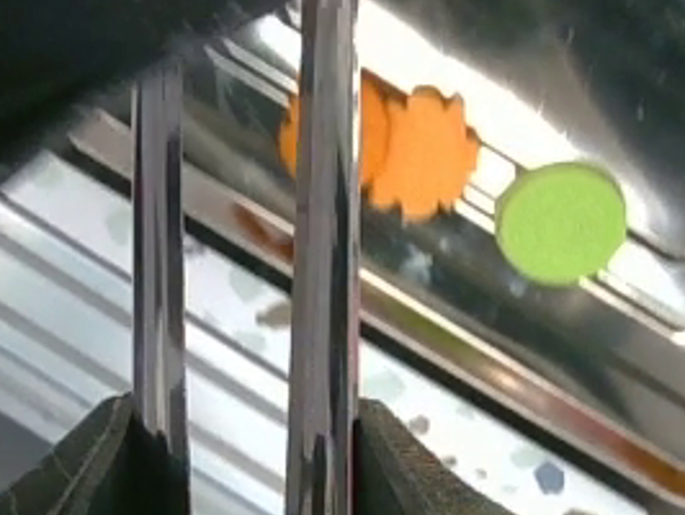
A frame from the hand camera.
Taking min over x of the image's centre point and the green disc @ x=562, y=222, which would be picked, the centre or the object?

the centre

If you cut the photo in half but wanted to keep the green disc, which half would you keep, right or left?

right

